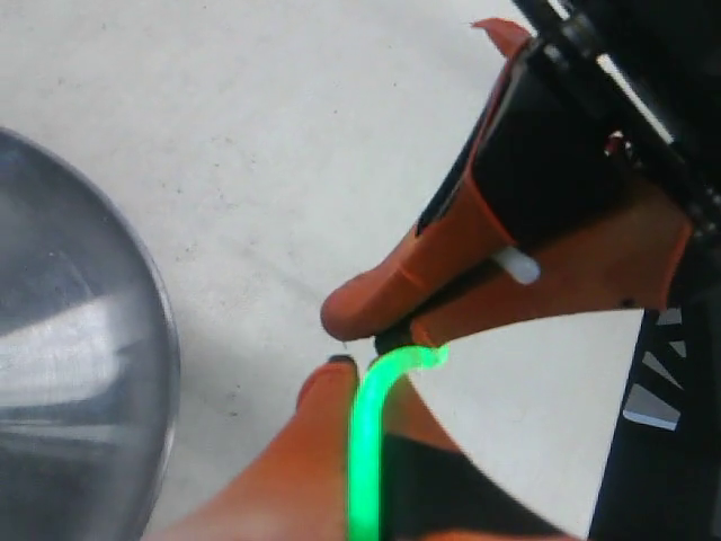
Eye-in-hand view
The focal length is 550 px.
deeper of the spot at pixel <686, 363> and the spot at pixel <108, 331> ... The spot at pixel <686, 363>
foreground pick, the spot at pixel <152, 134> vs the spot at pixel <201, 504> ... The spot at pixel <201, 504>
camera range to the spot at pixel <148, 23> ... 12 inches
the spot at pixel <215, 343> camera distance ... 10 inches
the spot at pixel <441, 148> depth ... 13 inches
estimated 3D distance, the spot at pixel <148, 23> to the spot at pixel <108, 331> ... 7 inches
